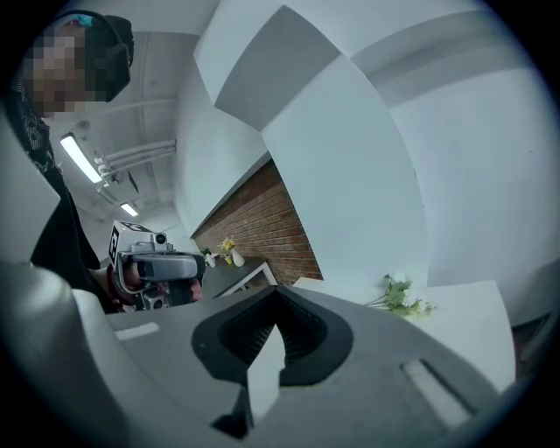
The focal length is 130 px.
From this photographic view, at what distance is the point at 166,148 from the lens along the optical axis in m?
1.09

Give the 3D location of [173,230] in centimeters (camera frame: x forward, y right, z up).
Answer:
(273.4, -261.7, -19.2)

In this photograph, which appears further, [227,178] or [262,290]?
[227,178]

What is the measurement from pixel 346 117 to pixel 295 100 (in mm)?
151

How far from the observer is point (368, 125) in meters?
0.22

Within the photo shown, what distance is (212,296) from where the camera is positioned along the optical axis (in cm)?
84.4

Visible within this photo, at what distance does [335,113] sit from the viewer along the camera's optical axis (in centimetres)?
24.9

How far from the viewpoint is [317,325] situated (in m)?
0.06

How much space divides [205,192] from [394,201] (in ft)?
3.57

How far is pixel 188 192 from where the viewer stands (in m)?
1.23

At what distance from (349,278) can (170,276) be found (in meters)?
0.49

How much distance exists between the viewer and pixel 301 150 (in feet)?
1.13

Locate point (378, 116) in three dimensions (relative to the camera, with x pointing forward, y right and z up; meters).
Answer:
(0.194, 0.203, 0.221)

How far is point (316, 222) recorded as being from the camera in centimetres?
41.0

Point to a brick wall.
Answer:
(263, 228)

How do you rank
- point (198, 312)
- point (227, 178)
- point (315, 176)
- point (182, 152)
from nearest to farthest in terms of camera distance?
point (198, 312), point (315, 176), point (227, 178), point (182, 152)

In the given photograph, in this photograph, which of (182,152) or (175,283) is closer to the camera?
(175,283)

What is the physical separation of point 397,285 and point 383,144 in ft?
1.28
